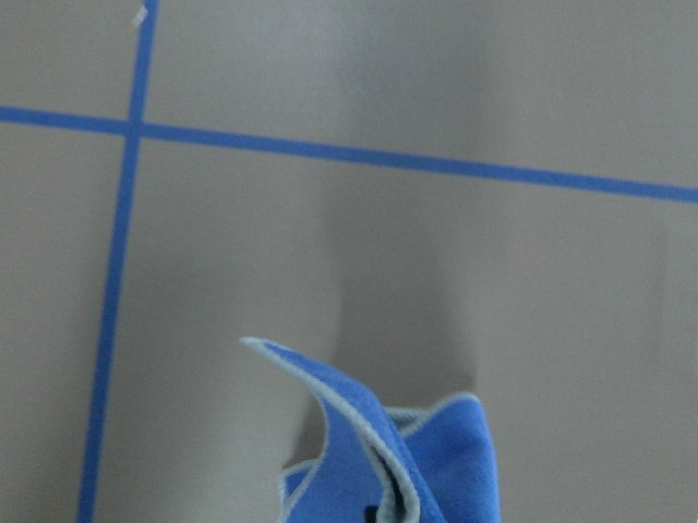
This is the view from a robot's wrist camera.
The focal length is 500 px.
Question: Could you check if the spot at [182, 337] is closer to the camera than 80 cm? Write 1 for yes and 0 for no.
Answer: 1

Question: Guess how far the spot at [518, 28] is from the lens.
Answer: 36.5 cm

Question: How far is the spot at [558, 136] from the spot at [473, 269]?
Answer: 11.5 cm

Question: How far is the spot at [473, 269] from me, looking through this camera?
Answer: 35.2 cm

Question: Camera distance of the spot at [507, 455]?
Answer: 34.3 cm

